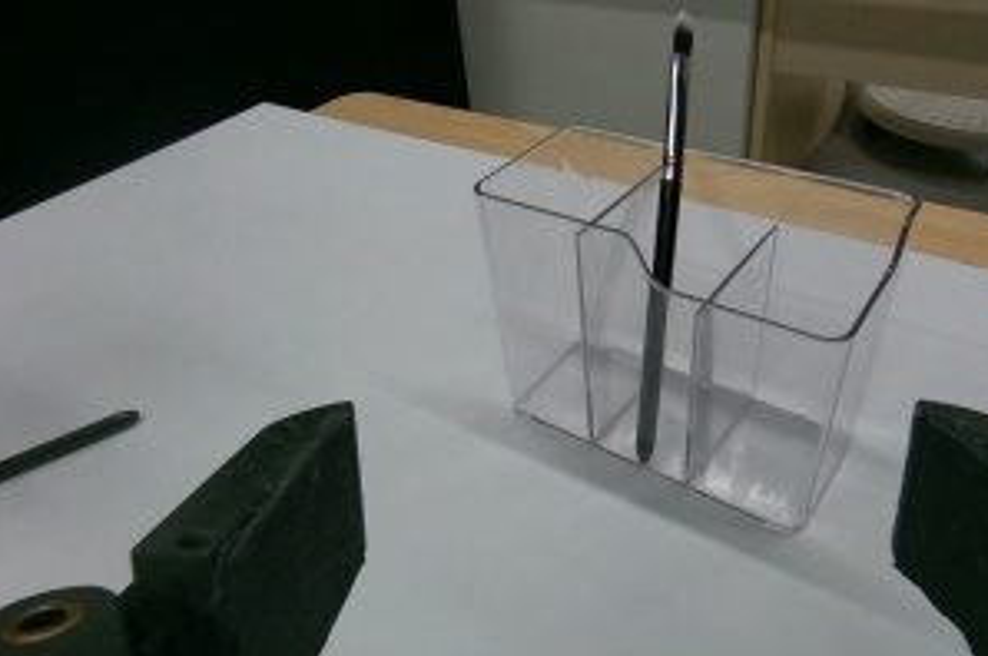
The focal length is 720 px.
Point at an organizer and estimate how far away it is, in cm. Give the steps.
Position in the image: (794, 236)
Edge pixels: (622, 459), (707, 156)
Size in the image = sqrt((707 - 622)^2 + (459 - 156)^2) = 315 px
True size ≈ 11.3 cm
Depth = focal length * true size / size in the image = 720 * 11.3 / 315 = 25.8 cm
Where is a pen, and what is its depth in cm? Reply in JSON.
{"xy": [671, 180], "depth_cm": 24.4}
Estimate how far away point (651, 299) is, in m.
0.218
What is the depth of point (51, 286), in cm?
41.0
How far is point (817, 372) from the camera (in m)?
0.199
